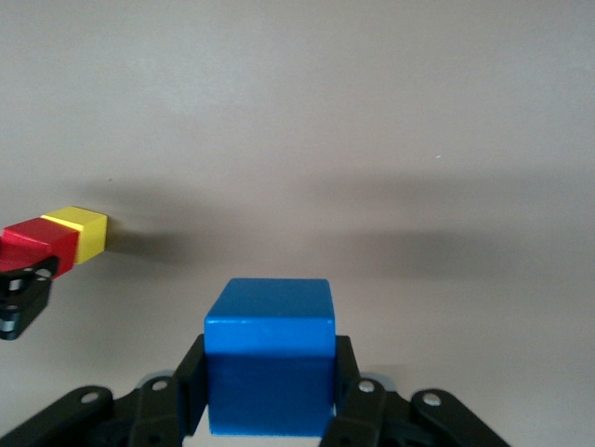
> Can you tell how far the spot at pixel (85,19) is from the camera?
38.6 cm
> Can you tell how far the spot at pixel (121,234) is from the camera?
45.2 cm
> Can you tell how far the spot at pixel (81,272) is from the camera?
47.1 cm
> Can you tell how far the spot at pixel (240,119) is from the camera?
40.4 cm
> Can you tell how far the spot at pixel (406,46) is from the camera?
37.2 cm
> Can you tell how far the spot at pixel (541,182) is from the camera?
40.0 cm
